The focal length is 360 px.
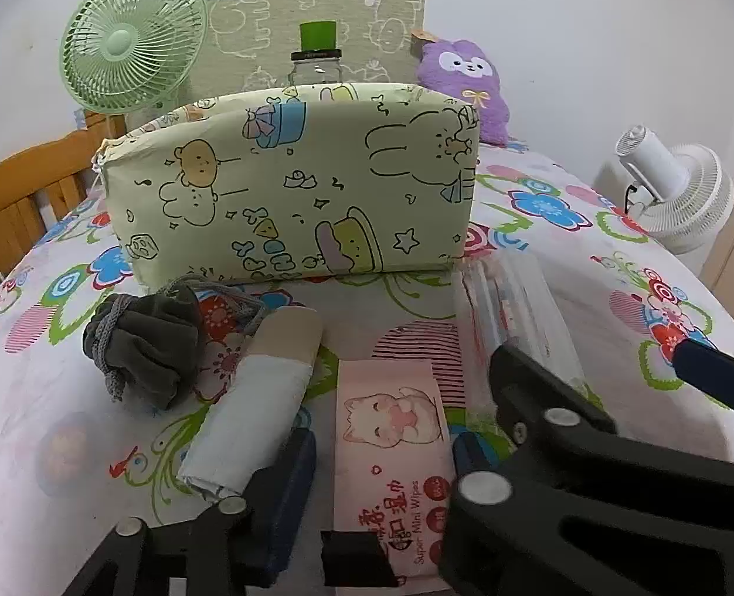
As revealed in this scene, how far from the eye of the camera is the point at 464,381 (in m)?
0.140

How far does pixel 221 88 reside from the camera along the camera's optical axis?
0.535m

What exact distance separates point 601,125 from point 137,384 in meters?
0.903

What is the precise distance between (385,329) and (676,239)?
69.3cm

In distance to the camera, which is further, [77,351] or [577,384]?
[77,351]

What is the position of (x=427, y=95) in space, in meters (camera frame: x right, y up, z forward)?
(0.039, 0.141, 0.220)

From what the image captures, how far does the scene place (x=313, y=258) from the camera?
191 millimetres

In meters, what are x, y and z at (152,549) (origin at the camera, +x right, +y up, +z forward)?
(-0.050, -0.054, 0.056)

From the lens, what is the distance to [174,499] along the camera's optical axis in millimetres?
102

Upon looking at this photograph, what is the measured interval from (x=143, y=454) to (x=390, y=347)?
0.389 ft

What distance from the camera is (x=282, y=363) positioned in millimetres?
138

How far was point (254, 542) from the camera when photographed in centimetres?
6.1

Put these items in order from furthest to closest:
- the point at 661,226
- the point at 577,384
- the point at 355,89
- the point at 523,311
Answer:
the point at 661,226 → the point at 355,89 → the point at 523,311 → the point at 577,384

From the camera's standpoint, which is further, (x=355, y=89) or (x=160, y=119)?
(x=355, y=89)

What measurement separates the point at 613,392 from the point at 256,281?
0.195 m

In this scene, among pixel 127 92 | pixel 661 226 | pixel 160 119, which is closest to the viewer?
pixel 160 119

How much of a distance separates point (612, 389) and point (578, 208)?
0.240m

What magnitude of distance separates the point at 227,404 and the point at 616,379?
17.5 cm

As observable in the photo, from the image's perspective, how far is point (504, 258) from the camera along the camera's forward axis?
182mm

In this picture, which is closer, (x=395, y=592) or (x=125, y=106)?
(x=395, y=592)

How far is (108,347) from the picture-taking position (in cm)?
12.3

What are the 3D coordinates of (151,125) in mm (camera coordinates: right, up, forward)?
(-141, 119, 188)

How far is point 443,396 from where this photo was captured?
141mm
